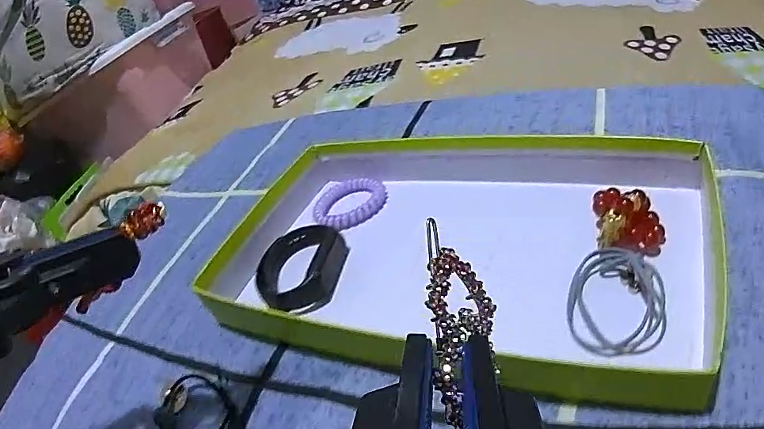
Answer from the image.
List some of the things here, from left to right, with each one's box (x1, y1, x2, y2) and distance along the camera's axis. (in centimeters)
1. green-rimmed white box: [194, 135, 727, 412], 29.2 cm
2. black wristband: [256, 225, 348, 311], 26.7 cm
3. purple spiral hair tie: [313, 178, 387, 231], 33.3 cm
4. gray cable loop: [566, 247, 667, 357], 22.9 cm

